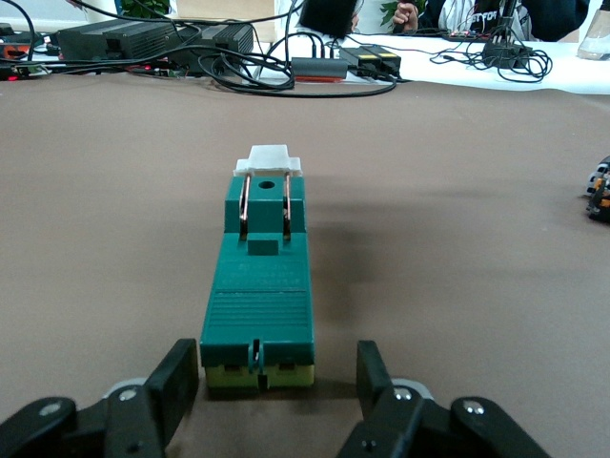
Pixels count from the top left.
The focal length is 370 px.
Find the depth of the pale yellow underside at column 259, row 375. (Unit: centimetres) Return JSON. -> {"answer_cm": 15}
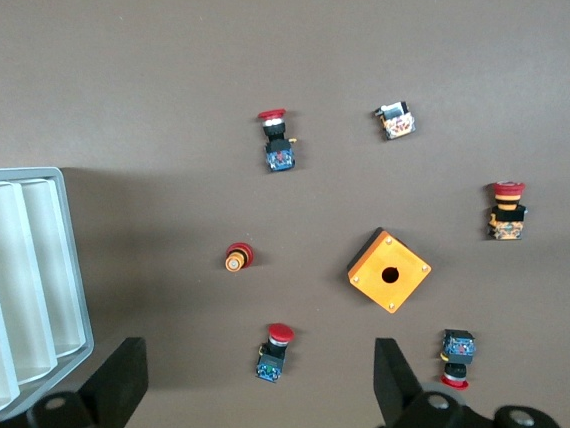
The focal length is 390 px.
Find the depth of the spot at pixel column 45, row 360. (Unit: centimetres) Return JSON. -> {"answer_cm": 50}
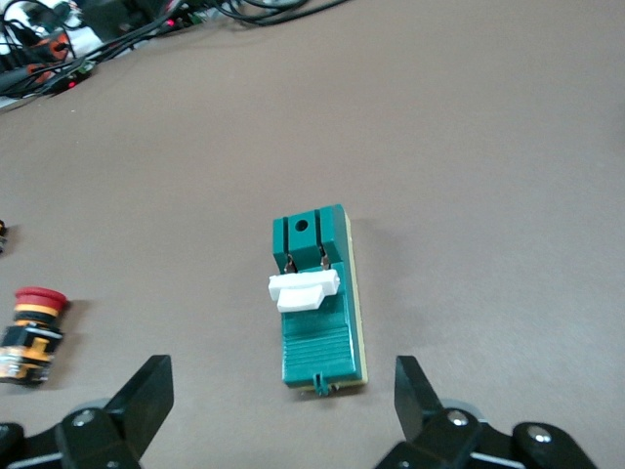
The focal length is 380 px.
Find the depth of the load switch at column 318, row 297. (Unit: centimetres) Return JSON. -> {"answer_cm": 20}
